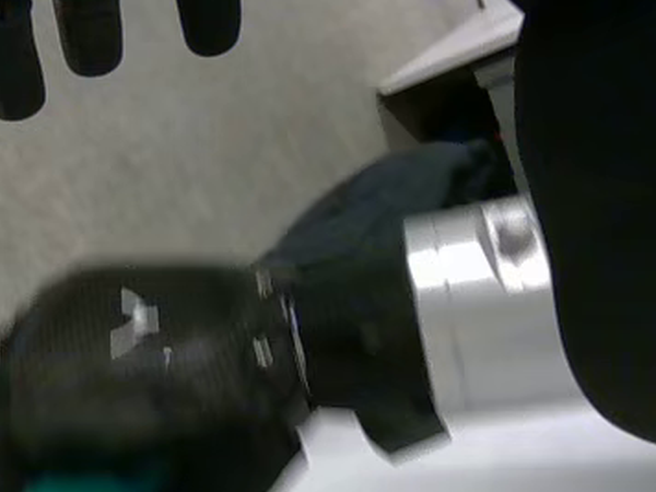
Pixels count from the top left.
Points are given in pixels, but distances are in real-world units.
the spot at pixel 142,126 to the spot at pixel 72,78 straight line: 0.135 m
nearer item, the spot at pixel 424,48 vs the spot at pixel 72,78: The spot at pixel 72,78
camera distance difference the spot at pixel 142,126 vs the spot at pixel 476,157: 0.312 m
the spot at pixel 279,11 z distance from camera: 1.512 m
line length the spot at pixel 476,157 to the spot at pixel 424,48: 1.487 m
